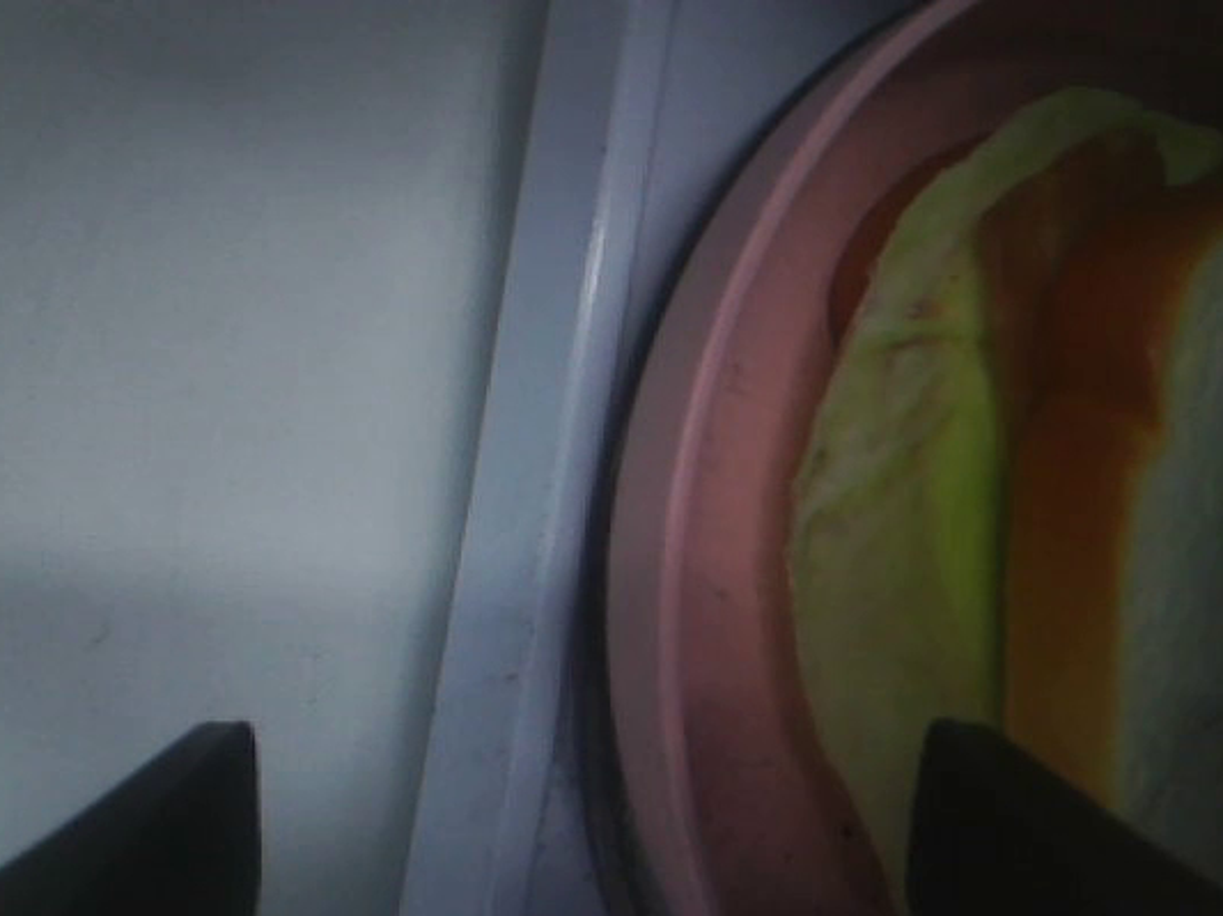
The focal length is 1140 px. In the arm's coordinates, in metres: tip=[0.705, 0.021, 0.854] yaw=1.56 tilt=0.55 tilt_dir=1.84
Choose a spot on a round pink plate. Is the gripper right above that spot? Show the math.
Round pink plate: pixel (707, 641)
Spot straight below the gripper: (276, 563)
Offset right in the picture ≈ 0.054 m
Offset up in the picture ≈ -0.006 m
Picture right, in the arm's axes = (cos(yaw), sin(yaw)) = (cos(1.56), sin(1.56)) = (0.011, 1.000)
Picture up, in the arm's axes = (-sin(yaw), cos(yaw)) = (-1.000, 0.011)
Move = offset right × picture right + offset up × picture up = 0.054 × (0.011, 1.000) + (-0.006) × (-1.000, 0.011) = (0.007, 0.054) m
Goal = tip + move = (0.705, 0.021) + (0.007, 0.054) = (0.712, 0.075) m
Length of the move = √(0.007² + 0.054²) = 0.054 m
Lined up (within 0.02 m)? 0.054 ≥ 0.02, so no
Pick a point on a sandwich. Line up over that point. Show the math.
Sandwich: pixel (1143, 506)
Spot straight below the gripper: (276, 563)
Offset right in the picture ≈ 0.115 m
Offset up in the picture ≈ 0.017 m
Picture right, in the arm's axes = (cos(yaw), sin(yaw)) = (cos(1.56), sin(1.56)) = (0.011, 1.000)
Picture up, in the arm's axes = (-sin(yaw), cos(yaw)) = (-1.000, 0.011)
Move = offset right × picture right + offset up × picture up = 0.115 × (0.011, 1.000) + 0.017 × (-1.000, 0.011) = (-0.016, 0.115) m
Goal = tip + move = (0.705, 0.021) + (-0.016, 0.115) = (0.689, 0.136) m
Length of the move = √((-0.016)² + 0.115²) = 0.116 m
Lined up to begin with (within 0.02 m)? 0.116 ≥ 0.02, so no
